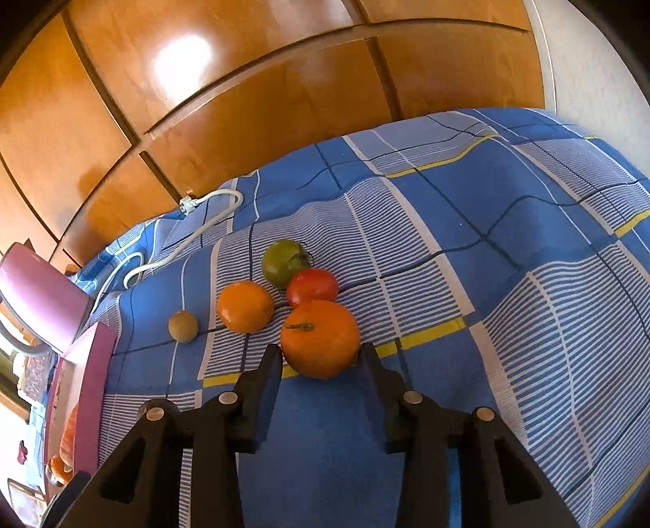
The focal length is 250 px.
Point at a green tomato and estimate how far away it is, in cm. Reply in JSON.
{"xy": [283, 261], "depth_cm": 15.9}
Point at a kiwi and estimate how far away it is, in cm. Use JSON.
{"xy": [184, 325], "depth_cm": 17.3}
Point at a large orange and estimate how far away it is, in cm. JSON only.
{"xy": [320, 337], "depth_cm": 10.7}
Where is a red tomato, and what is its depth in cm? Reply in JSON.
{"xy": [312, 286], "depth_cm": 14.2}
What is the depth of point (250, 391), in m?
0.082
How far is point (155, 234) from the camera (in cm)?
34.1
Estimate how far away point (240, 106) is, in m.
0.282
